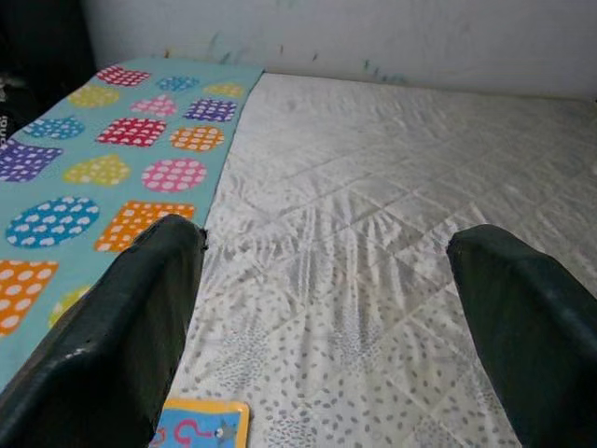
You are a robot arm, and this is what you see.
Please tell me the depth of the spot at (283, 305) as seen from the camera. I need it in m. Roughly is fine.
0.53
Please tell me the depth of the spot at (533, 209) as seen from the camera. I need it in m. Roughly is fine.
0.78
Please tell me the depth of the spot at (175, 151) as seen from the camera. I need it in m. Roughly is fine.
0.85
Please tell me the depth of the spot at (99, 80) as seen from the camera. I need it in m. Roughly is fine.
1.11
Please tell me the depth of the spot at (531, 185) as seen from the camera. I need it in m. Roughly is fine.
0.86
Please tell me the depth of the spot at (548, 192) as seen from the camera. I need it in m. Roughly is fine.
0.84
